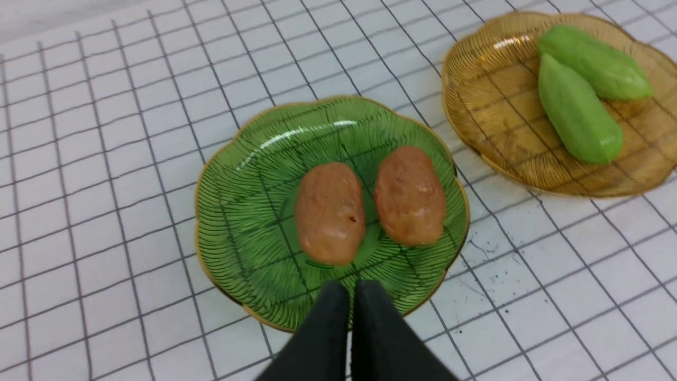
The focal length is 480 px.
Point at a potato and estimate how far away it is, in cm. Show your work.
Location: (329, 211)
Edge pixels: (323, 164), (335, 265)
Apparent size = √((335 − 323)² + (265 − 164)²) = 102 px
Actual size ≈ 9.0 cm
Depth = focal length × actual size ÷ apparent size = 480 × 9.0 ÷ 102 = 42.4 cm
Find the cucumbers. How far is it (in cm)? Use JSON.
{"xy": [577, 111], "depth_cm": 47.0}
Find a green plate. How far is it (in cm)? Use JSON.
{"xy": [238, 221], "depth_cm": 46.0}
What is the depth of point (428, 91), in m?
0.549
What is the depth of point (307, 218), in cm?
40.4
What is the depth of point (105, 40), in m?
0.612
